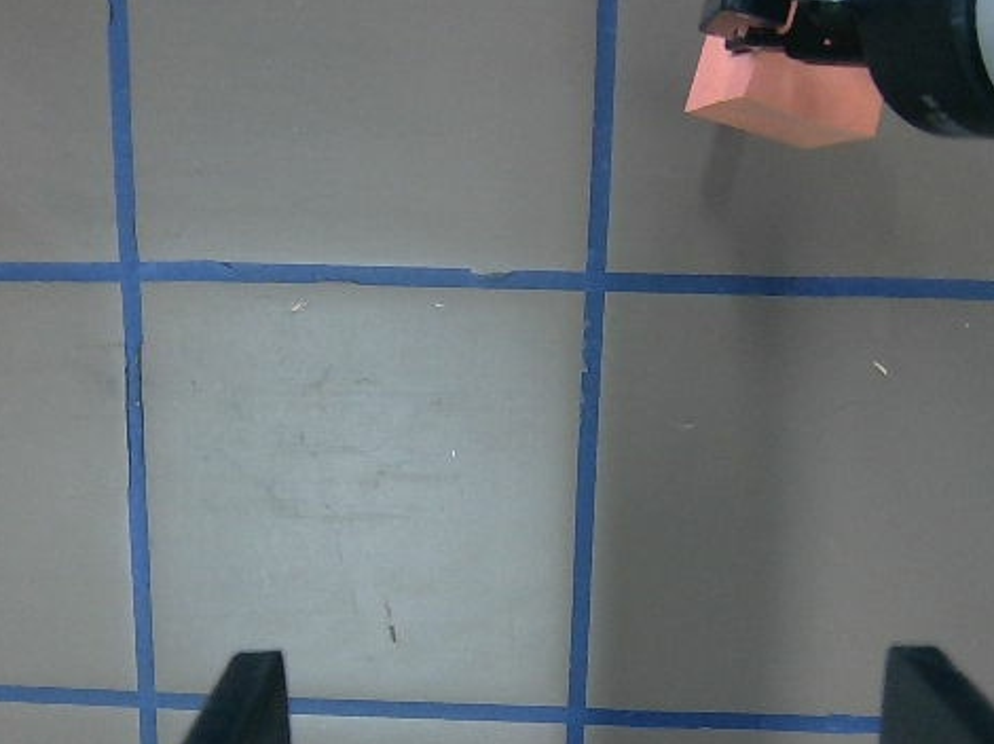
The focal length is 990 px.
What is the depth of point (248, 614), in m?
0.541
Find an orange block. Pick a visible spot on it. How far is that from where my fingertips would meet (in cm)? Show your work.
Where the fingertips would meet: at (583, 667), depth: about 15.9 cm
Orange block: at (802, 104), depth: about 37.3 cm
Forward = object depth - fingertip depth = 37.3 - 15.9 = 21.4 cm
Right of the fingertips: about 9.8 cm
Down from the fingertips: about -16.1 cm
Distance = sqrt(forward^2 + right^2 + down^2) = sqrt(21.4^2 + 9.8^2 + (-16.1)^2) = 28.5 cm
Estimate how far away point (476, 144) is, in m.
0.491
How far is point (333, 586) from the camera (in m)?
0.537
